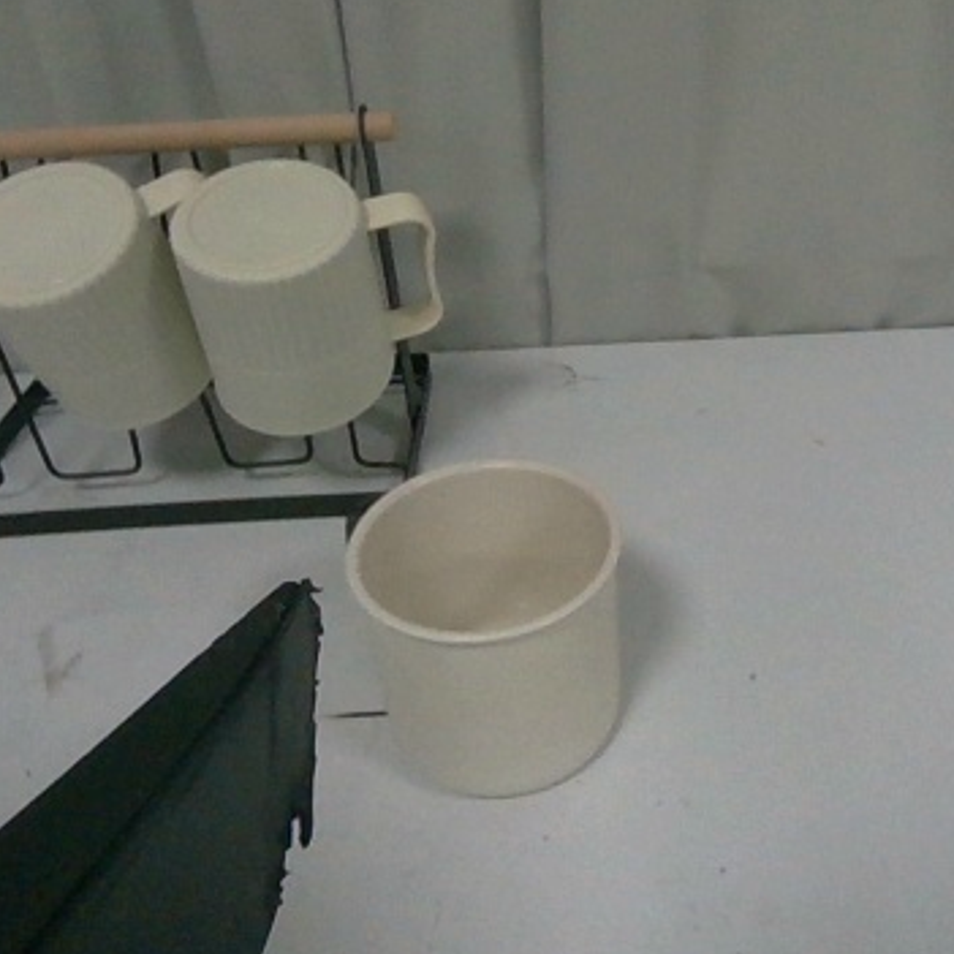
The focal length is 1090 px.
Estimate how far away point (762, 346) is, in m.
0.664
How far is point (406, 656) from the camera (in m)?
0.352
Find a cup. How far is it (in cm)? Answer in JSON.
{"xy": [479, 569], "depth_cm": 44.4}
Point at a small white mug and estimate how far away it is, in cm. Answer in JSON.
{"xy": [58, 251], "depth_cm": 42.6}
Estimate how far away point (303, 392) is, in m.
0.466
